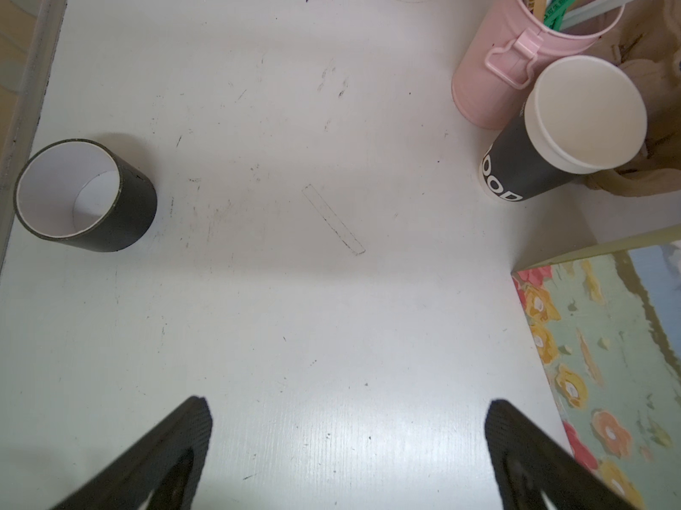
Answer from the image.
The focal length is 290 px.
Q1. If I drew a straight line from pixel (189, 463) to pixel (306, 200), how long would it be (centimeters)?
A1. The distance is about 24.5 centimeters.

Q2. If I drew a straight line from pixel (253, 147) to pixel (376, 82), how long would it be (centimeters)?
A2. The distance is about 15.8 centimeters.

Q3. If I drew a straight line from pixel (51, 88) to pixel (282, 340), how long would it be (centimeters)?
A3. The distance is about 35.4 centimeters.

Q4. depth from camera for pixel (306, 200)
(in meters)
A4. I'd say 0.303 meters.

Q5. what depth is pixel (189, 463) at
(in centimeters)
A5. Roughly 8.5 centimeters from the viewpoint.

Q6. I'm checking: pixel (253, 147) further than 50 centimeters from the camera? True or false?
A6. false

